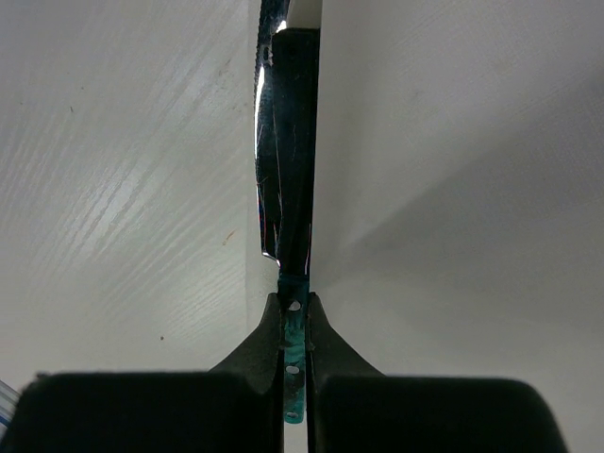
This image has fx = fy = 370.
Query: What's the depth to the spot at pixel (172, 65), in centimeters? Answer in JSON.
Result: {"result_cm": 13.1}
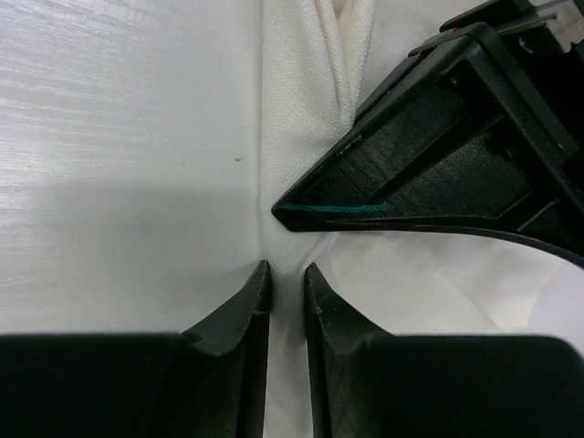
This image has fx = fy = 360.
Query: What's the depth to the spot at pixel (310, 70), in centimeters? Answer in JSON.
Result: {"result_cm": 12.7}
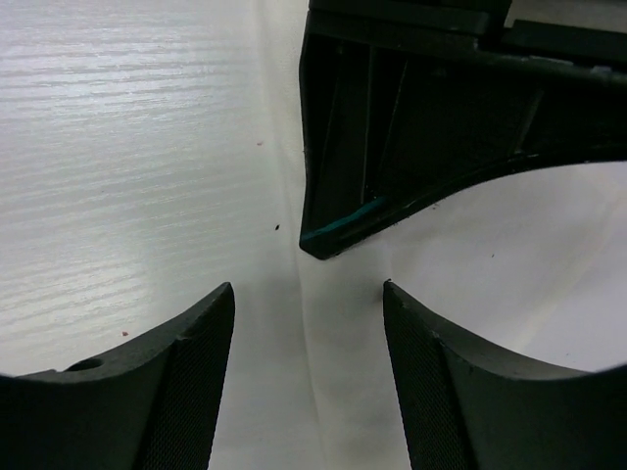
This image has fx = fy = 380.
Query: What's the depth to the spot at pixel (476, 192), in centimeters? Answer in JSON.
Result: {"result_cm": 19.4}
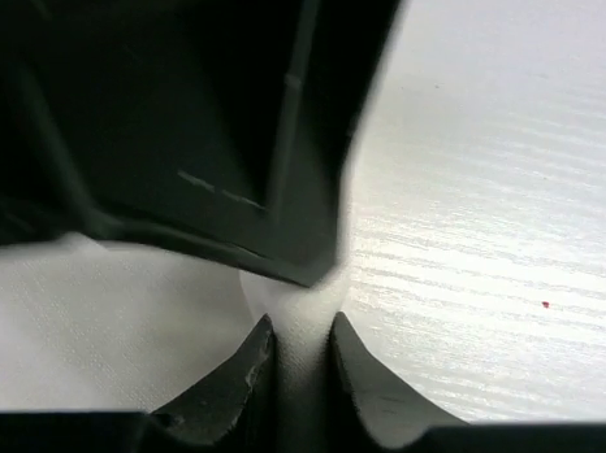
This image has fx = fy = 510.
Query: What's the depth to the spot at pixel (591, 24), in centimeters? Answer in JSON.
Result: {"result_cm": 17.7}
